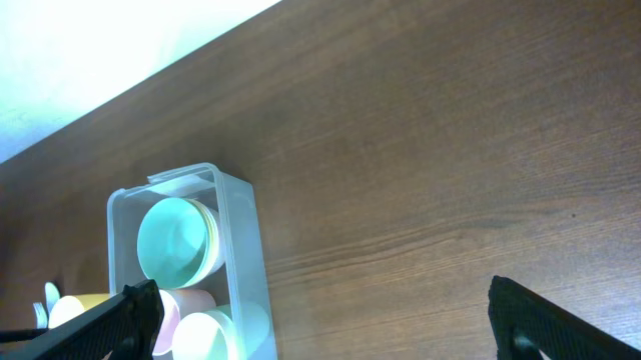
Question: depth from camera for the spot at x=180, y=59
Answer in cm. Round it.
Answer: 57

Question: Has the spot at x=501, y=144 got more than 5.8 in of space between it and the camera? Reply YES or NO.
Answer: YES.

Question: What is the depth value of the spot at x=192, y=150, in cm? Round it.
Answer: 53

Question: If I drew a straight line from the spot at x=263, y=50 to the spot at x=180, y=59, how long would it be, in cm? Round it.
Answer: 17

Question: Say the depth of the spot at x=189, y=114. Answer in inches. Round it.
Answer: 22

